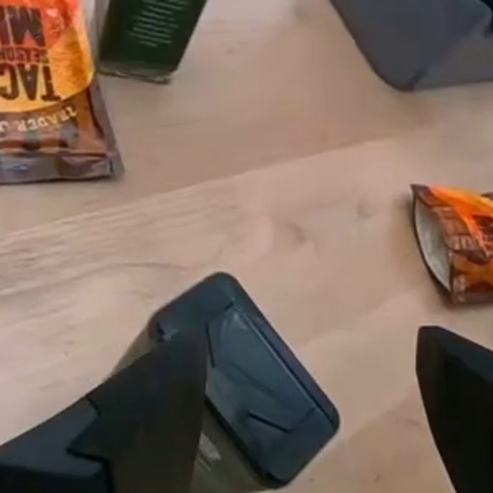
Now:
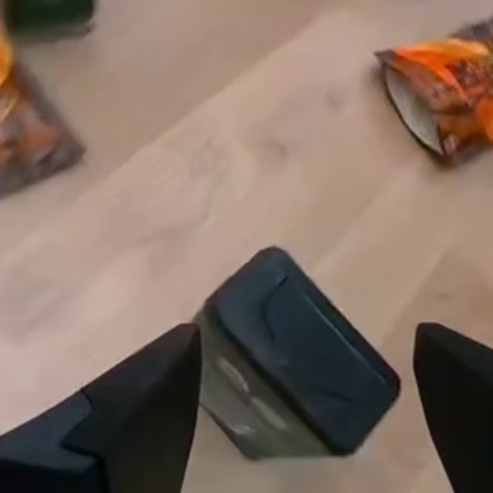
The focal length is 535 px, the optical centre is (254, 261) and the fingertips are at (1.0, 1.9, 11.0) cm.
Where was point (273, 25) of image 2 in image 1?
[328, 132]
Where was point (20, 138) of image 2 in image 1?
[71, 141]
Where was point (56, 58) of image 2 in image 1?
[128, 92]
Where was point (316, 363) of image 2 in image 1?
[257, 392]
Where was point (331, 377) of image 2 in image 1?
[270, 406]
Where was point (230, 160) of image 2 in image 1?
[251, 226]
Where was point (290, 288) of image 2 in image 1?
[238, 315]
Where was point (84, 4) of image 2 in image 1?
[172, 57]
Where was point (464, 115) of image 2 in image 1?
[478, 263]
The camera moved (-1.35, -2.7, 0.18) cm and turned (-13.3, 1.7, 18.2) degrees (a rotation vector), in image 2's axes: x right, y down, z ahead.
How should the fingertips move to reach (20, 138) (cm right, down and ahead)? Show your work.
In image 1: (71, 141)
Lens distortion: small
With the camera's turn undone = (71, 141) rotated by (13.3, -1.7, -18.2) degrees = (-12, 75)
Parallax in y = 75 - 138 = -63 px
Pixels from centre = 75 - 261 = -186 px
Depth = (focal length × move down - pixels from centre × move ahead) / parallax = (535 × (-2.7) - (-186) × 0.18) / (-63) = (-1444.5 - (-33.48)) / (-63) = -1411.02 / (-63) = 22.4 cm
Right of the camera = (x - centre x) × depth / focal length = (20 - 254) × 22.4 / 535 = -9.8 cm
Down from the camera = (y - centre y) × depth / focal length = (138 - 261) × 22.4 / 535 = -5.1 cm
From the fingertips = (right, down, depth) - fingertips = (-9.8, -5.1, 22.4) - (1.0, 1.9, 11.0) = (-10.8, -7.0, 11.4) cm
If I closed now, would that point be between the fingertips? no
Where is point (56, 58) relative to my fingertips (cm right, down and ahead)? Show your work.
In image 1: (128, 92)
Lens distortion: small
With the camera's turn undone = (128, 92) rotated by (13.3, -1.7, -18.2) degrees = (25, 0)
Parallax in y = 0 - 58 = -58 px
Pixels from centre = 0 - 261 = -261 px
Depth = (focal length × move down - pixels from centre × move ahead) / parallax = (535 × (-2.7) - (-261) × 0.18) / (-58) = (-1444.5 - (-46.98)) / (-58) = -1397.52 / (-58) = 24.1 cm
Right of the camera = (x - centre x) × depth / focal length = (56 - 254) × 24.1 / 535 = -8.9 cm
Down from the camera = (y - centre y) × depth / focal length = (58 - 261) × 24.1 / 535 = -9.1 cm
From the fingertips = (right, down, depth) - fingertips = (-8.9, -9.1, 24.1) - (1.0, 1.9, 11.0) = (-9.9, -11.0, 13.1) cm
If I closed now, would that point be between the fingertips? no
